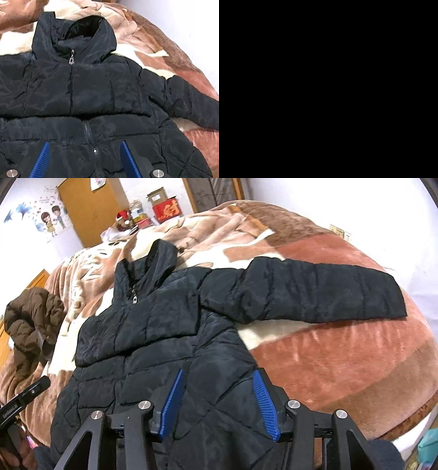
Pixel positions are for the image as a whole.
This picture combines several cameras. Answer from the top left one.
the point at column 21, row 155 distance from lens: 19 centimeters.
front-most of the point at column 165, row 49, the point at column 186, row 174: The point at column 186, row 174.
depth at the point at column 174, row 13: 155 centimeters.
farther one between the point at column 38, row 55 and the point at column 52, row 164: The point at column 38, row 55.
